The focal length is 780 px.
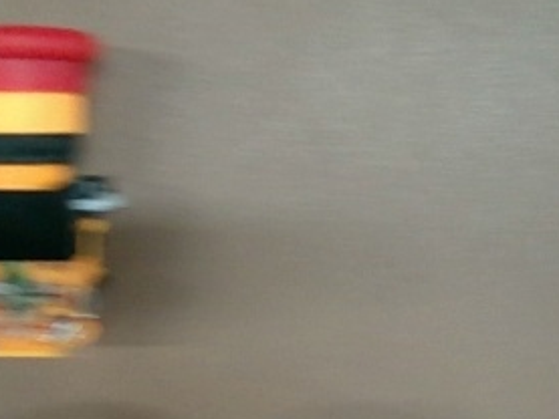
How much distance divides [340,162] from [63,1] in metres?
0.083

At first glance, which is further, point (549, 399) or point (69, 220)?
point (549, 399)

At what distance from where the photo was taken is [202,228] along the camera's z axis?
20.8cm

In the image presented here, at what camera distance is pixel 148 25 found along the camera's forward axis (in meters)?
0.205

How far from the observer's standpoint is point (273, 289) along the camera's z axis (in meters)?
0.210

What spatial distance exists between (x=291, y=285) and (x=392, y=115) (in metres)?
0.052

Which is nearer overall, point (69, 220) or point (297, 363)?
point (69, 220)

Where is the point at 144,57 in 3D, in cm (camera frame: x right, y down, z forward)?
(-3.5, -3.9, 20.5)

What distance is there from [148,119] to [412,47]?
0.072 metres

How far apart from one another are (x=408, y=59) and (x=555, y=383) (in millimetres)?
97

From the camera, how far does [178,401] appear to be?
209mm

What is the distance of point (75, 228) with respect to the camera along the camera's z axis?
18.2 centimetres

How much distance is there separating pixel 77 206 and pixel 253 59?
0.201 feet

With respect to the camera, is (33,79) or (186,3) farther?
(186,3)

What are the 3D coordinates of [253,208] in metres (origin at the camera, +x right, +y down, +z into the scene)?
(-0.007, 0.000, 0.209)

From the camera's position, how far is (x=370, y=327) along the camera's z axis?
212 millimetres

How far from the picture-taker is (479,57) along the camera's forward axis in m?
0.211

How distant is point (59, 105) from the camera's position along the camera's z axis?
0.580 feet

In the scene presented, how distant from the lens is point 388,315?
0.213 metres

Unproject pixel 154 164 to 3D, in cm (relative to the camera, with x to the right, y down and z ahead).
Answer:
(-3.3, -1.2, 20.7)

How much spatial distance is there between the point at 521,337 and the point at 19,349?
5.22 inches
